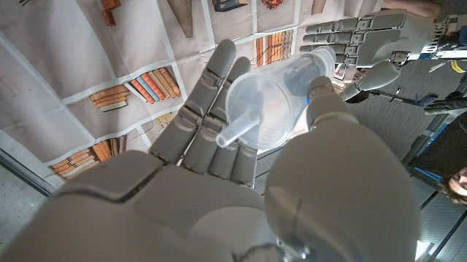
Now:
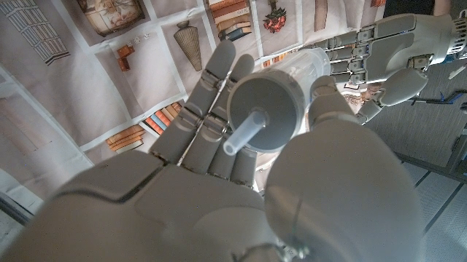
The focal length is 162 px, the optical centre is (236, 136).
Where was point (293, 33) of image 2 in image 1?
[290, 12]
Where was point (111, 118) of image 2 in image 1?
[94, 75]
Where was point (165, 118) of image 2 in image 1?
[151, 81]
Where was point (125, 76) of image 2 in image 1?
[110, 31]
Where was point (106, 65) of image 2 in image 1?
[89, 15]
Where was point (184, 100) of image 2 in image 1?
[172, 67]
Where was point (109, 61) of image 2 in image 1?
[92, 12]
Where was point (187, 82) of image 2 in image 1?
[176, 48]
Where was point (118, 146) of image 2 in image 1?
[102, 104]
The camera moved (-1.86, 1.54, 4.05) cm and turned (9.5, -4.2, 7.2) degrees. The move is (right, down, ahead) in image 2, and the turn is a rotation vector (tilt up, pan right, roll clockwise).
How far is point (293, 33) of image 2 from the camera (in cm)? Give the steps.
In image 1: (290, 12)
Lens distortion: small, but non-square pixels can throw off triangulation
Depth by eye ~ 64.1 cm
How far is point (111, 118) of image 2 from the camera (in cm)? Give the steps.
In image 1: (94, 75)
Lens distortion: small
Without the rotation = (94, 75) rotated by (-9.5, 4.2, -7.2) degrees = (114, 122)
Shift in y = 122 - 118 = 4 px, too small to triangulate
Depth by eye ~ 50.8 cm
